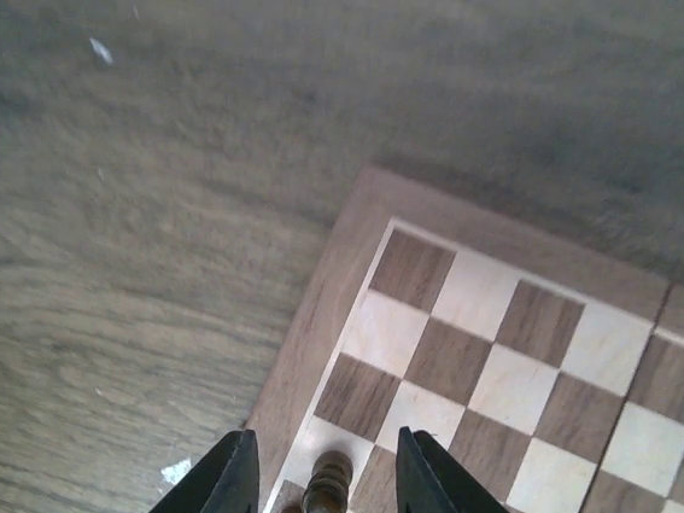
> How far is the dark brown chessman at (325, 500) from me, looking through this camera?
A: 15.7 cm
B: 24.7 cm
A
